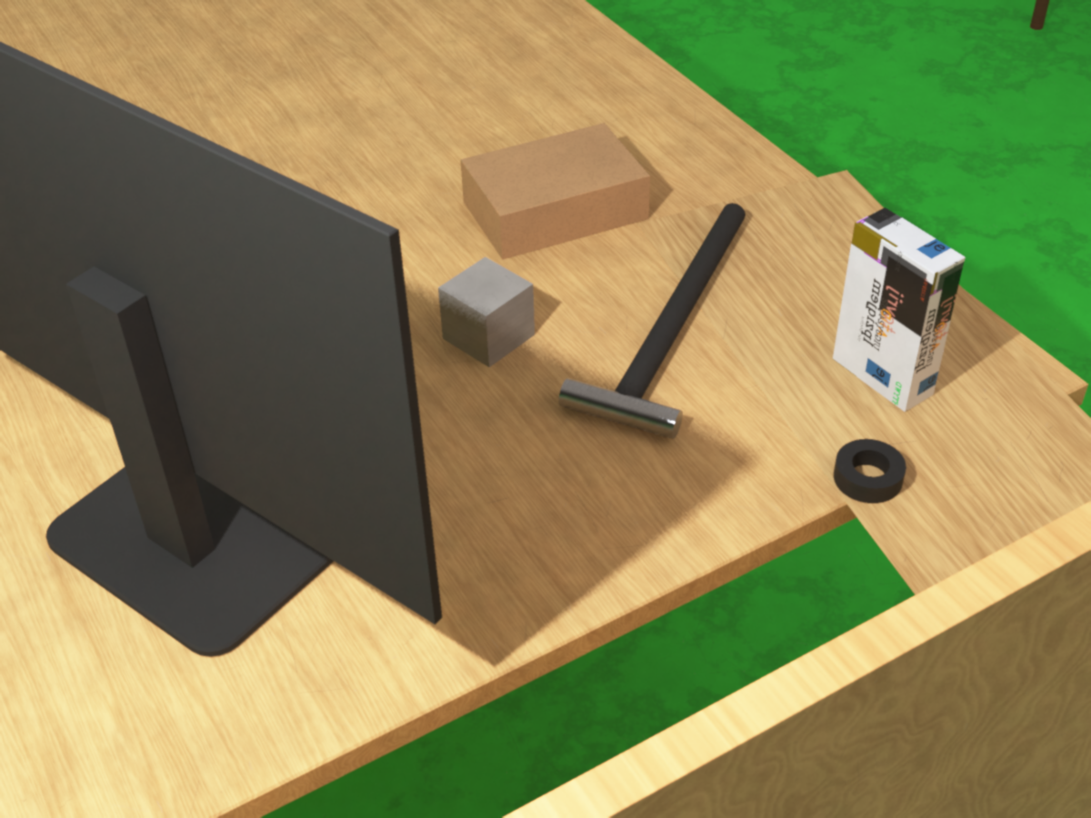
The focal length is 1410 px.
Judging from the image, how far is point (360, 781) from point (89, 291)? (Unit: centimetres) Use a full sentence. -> The straight-line distance between point (360, 781) and point (89, 291) is 93.5 cm.
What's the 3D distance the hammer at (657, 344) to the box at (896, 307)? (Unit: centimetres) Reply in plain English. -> Straight-line distance, the hammer at (657, 344) to the box at (896, 307): 22.2 cm.
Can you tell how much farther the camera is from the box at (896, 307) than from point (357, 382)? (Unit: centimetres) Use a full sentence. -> Subtracting the depth of point (357, 382) from that of the box at (896, 307) gives 36.0 cm.
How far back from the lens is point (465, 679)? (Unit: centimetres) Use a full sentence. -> Looking through the camera, point (465, 679) is about 108.3 cm away.
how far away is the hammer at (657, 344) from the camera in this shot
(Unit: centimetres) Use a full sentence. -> The camera sees the hammer at (657, 344) at a depth of 132.3 cm.
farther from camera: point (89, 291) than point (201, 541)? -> No
